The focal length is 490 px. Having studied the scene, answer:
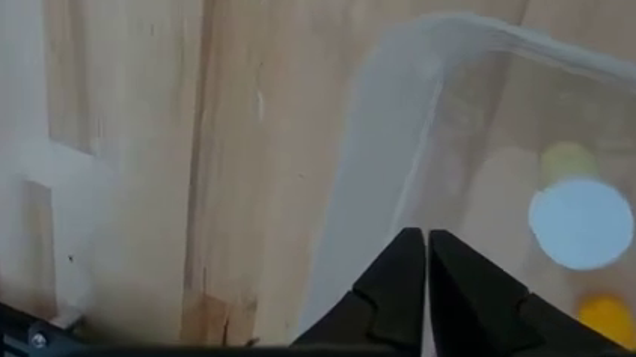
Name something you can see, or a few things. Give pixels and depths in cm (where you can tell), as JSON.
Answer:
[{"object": "clear bin", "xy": [398, 122]}, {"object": "white-capped amber bottle", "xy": [580, 225], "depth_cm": 13.1}]

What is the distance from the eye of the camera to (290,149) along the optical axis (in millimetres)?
236

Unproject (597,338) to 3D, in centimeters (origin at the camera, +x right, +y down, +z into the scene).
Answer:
(3.6, 2.1, 5.8)

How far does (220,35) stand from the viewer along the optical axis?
232mm

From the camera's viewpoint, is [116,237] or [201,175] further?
[116,237]

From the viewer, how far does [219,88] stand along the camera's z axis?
0.24 metres

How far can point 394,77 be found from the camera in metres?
0.21

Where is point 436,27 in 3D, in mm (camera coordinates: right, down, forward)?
(48, -61, 192)

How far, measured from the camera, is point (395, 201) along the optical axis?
0.22m

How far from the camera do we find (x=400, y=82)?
20.5cm

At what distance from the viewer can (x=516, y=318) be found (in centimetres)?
6.3

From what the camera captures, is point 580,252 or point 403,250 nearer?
point 403,250

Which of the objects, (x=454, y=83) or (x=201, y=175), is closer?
(x=454, y=83)

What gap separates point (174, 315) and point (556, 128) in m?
0.24

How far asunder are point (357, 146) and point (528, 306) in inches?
6.30

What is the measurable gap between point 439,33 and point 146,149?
0.538ft

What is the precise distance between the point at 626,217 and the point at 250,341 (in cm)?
21.7

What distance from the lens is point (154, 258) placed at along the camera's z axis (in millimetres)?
293
